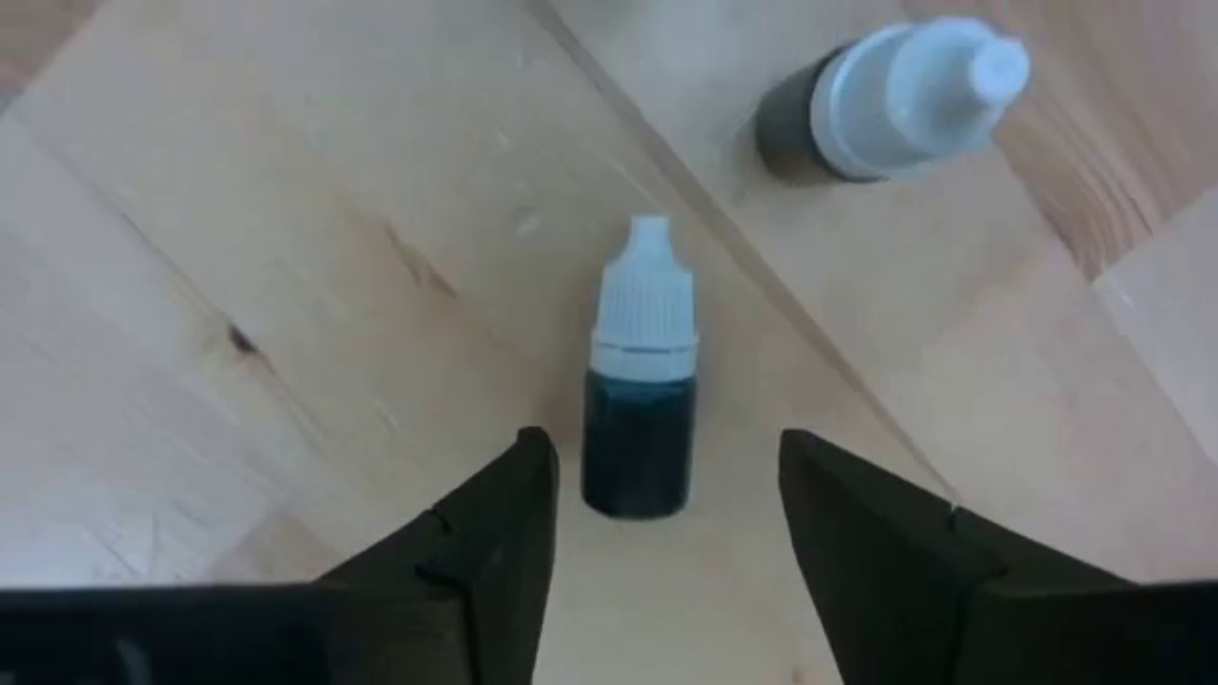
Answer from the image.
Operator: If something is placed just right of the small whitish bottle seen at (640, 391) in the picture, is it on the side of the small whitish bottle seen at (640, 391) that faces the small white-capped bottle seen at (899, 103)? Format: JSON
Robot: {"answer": "yes"}
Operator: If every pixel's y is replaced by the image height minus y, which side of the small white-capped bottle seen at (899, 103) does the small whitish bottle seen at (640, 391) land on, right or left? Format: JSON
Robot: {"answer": "left"}
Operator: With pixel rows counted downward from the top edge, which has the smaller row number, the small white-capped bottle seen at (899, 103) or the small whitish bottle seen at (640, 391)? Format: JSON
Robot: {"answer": "the small white-capped bottle"}
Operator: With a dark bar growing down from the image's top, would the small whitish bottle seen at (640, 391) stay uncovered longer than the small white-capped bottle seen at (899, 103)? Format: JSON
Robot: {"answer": "yes"}
